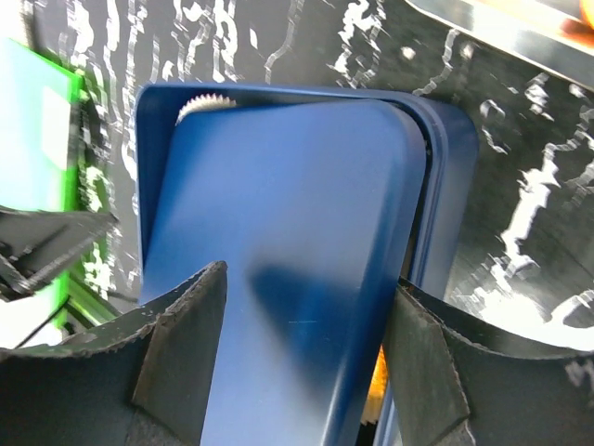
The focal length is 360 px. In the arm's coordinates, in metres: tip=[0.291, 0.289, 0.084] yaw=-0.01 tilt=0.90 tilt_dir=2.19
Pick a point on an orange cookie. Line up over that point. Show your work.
Orange cookie: at (376, 395)
Where the gripper would land: (296, 274)
Offset right in the picture ~ 0.035 m
Offset up in the picture ~ -0.042 m
Picture right, in the arm's axes = (cos(yaw), sin(yaw)) = (cos(-0.01), sin(-0.01)) = (1.000, -0.010)
Picture up, in the arm's axes = (-sin(yaw), cos(yaw)) = (0.010, 1.000)
Move = offset right * picture right + offset up * picture up = 0.035 * (1.000, -0.010) + (-0.042) * (0.010, 1.000) = (0.035, -0.042) m
Goal = tip + move = (0.291, 0.289) + (0.035, -0.042) = (0.326, 0.247) m
Distance to move = sqrt(0.035**2 + (-0.042)**2) = 0.055 m
Lined up before moving (within 0.02 m)? 0.055 >= 0.02, so no
